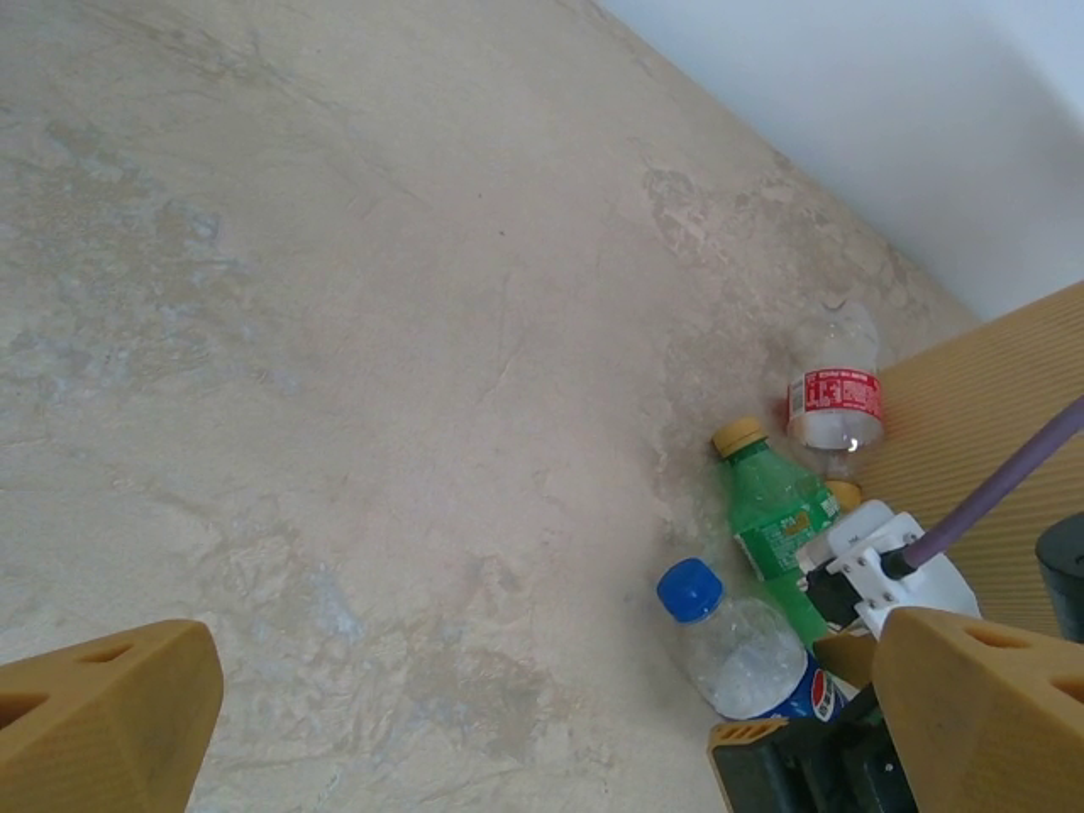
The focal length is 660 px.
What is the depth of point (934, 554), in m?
0.237
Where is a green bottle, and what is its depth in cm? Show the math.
Position in the image: (781, 503)
Opposite edges: (743, 549), (834, 496)
Span in the image = sqrt((834 - 743)^2 + (549 - 496)^2) = 105 px
Real span: about 6.2 cm
Depth = focal length * real span / span in the image = 660 * 6.2 / 105 = 39.0 cm
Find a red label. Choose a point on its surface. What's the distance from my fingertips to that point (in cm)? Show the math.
Where the fingertips would meet: at (540, 643), depth: about 9.4 cm
Red label: at (837, 388), depth: about 44.0 cm
Ahead = object depth - fingertip depth = 44.0 - 9.4 = 34.6 cm
Right of the fingertips: about 20.2 cm
Down from the fingertips: about -4.3 cm
Total distance = sqrt(ahead^2 + right^2 + down^2) = sqrt(34.6^2 + 20.2^2 + (-4.3)^2) = 40.3 cm
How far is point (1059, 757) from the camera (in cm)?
6.2
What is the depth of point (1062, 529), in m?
0.200
